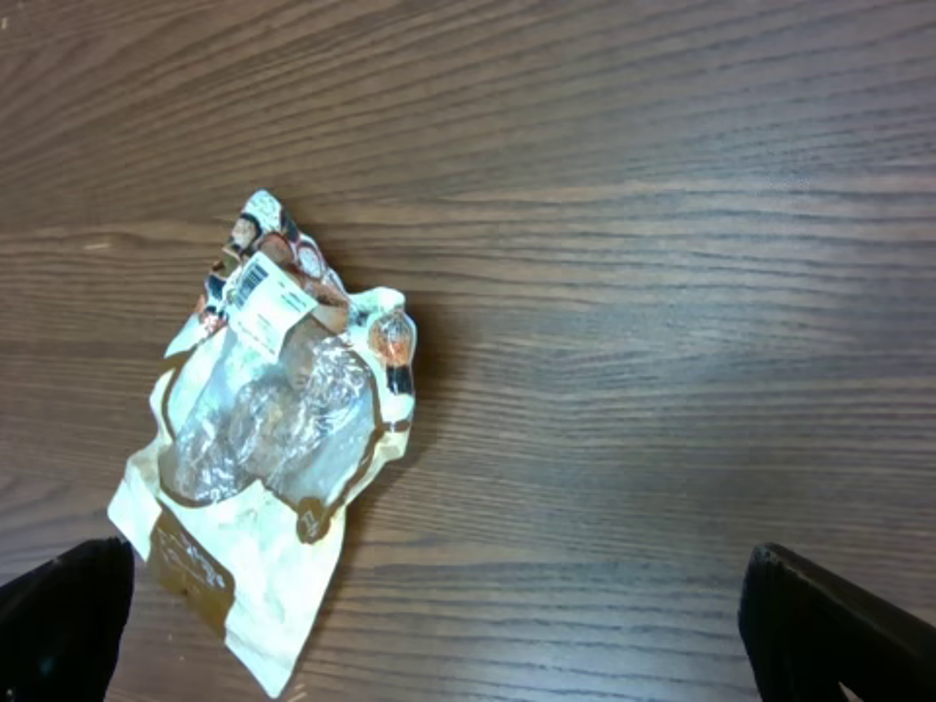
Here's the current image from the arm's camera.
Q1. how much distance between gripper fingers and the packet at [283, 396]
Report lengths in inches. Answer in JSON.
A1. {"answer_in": 8.5}

